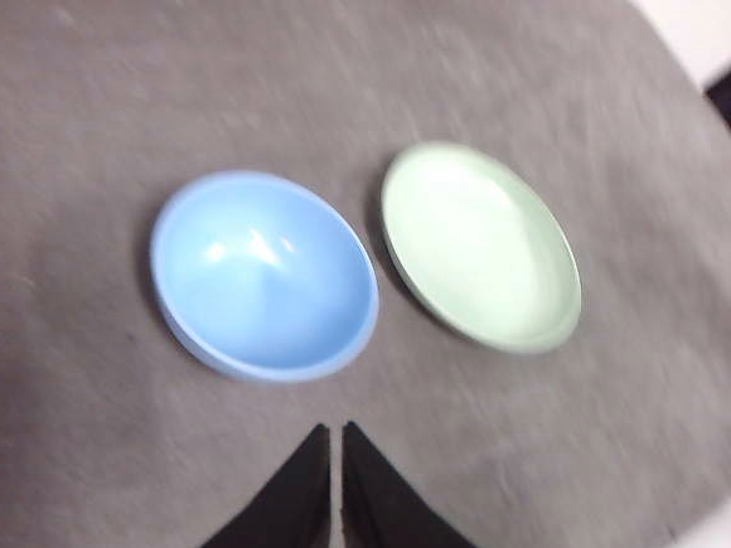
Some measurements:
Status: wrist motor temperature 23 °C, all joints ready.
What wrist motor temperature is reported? 23 °C
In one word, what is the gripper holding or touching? Nothing
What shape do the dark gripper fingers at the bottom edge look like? Pointed, roughly triangular
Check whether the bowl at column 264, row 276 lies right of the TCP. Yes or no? No.
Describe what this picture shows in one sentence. A blue bowl and a shallow pale green dish sit side by side on a grey-brown surface, with the dark tips of a gripper at the bottom edge.
